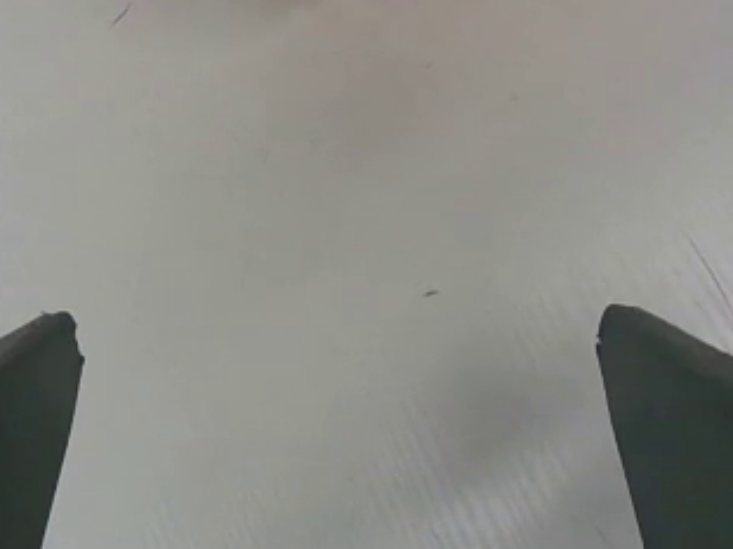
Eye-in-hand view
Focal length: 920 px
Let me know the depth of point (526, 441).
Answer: That's 12.2 inches.
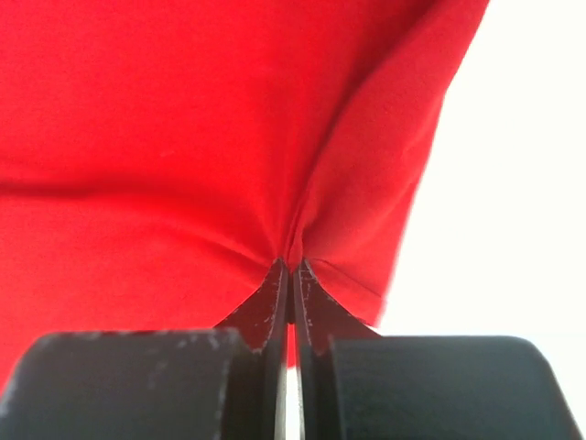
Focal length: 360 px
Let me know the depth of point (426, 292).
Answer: That's 9.1 inches.
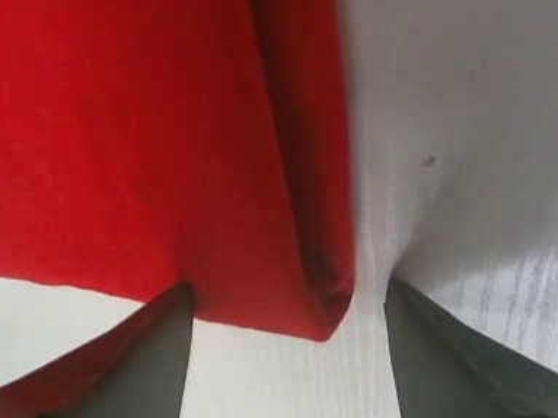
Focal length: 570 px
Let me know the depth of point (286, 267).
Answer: That's 5.3 inches.
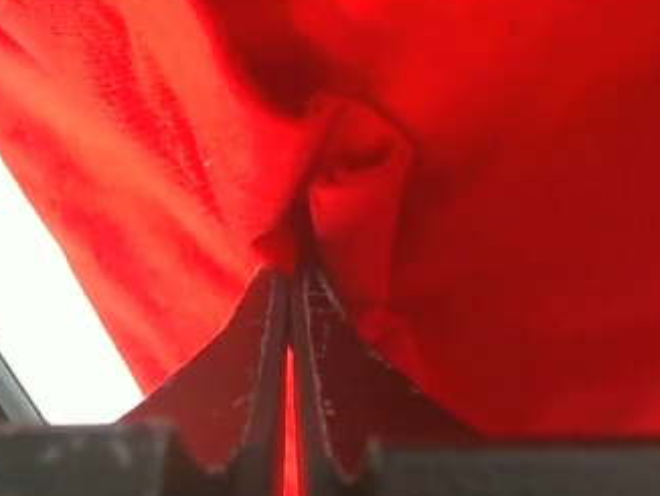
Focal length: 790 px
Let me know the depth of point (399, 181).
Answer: That's 5.2 inches.
